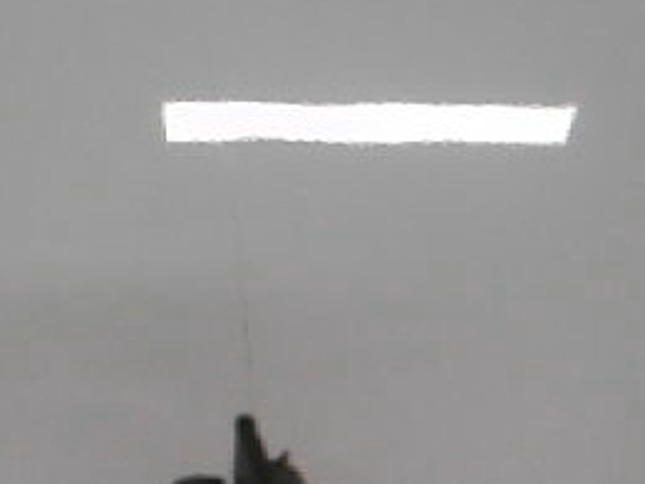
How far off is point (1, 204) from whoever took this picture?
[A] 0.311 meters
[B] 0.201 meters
[A] 0.311 meters
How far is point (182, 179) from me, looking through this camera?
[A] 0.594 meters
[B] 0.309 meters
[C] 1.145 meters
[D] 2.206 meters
[B] 0.309 meters
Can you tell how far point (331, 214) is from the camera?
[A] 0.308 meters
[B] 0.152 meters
[A] 0.308 meters
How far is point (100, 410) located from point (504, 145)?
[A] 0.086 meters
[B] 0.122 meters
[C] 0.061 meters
[B] 0.122 meters
